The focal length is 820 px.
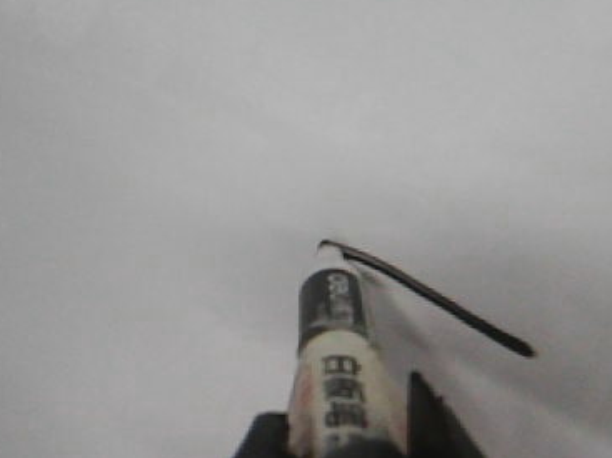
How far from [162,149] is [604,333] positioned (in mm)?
131

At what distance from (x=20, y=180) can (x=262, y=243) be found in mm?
114

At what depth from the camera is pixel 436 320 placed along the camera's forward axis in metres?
0.194

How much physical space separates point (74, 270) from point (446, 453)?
221mm

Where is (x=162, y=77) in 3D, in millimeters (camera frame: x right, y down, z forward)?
(-38, -41, 224)

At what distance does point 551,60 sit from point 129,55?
123mm

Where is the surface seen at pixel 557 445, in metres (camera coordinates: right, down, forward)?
(0.057, 0.049, 0.184)

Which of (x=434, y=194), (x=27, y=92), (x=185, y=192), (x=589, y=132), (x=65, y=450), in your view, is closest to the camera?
(x=589, y=132)

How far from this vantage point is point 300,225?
21.0 centimetres

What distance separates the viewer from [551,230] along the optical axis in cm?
16.4

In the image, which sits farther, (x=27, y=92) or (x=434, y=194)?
(x=27, y=92)

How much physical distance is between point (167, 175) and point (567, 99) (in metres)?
0.124

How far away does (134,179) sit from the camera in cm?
24.9

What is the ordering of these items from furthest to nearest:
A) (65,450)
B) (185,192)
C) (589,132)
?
(65,450), (185,192), (589,132)

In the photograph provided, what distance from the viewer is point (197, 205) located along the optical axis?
9.22 inches

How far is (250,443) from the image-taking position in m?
0.100

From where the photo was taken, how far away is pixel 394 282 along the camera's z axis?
0.648 ft

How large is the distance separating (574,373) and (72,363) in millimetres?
208

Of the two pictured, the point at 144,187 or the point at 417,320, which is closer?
the point at 417,320

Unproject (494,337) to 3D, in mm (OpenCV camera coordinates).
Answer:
(43, 25, 184)

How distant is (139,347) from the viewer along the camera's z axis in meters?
0.283

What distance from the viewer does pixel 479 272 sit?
180mm

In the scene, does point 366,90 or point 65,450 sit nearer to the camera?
point 366,90
